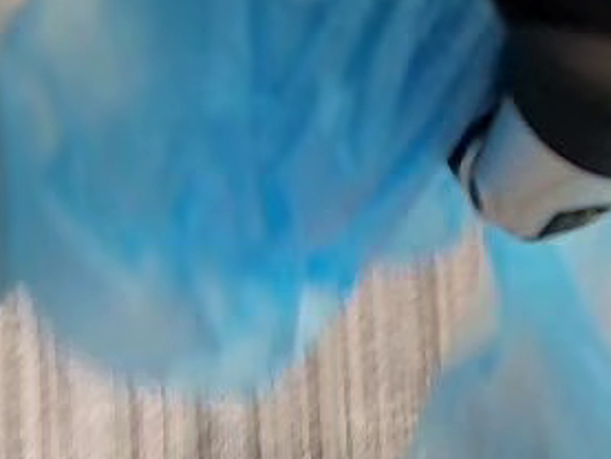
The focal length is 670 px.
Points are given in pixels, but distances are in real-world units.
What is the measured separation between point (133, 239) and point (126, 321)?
1.6cm

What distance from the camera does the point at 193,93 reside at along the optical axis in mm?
88

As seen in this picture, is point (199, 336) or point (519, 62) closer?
point (519, 62)

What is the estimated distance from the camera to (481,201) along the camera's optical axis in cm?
9.7

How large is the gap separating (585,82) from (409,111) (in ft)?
0.082

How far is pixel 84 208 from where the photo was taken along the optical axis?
0.100 metres

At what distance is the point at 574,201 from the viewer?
0.083 metres

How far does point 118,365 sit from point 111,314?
0.060ft

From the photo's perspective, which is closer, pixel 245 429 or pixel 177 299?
pixel 177 299

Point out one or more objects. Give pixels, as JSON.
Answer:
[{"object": "gathered blue film", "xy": [232, 162]}]

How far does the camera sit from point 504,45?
0.075m

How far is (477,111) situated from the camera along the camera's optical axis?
85mm

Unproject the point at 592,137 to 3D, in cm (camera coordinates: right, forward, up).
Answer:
(3.2, 7.1, 1.0)

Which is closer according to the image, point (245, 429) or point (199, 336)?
point (199, 336)

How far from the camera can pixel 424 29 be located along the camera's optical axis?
0.254 ft

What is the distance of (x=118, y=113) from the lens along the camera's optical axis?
94 mm

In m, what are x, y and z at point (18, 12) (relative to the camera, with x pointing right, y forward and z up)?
(-0.037, 0.092, 0.029)
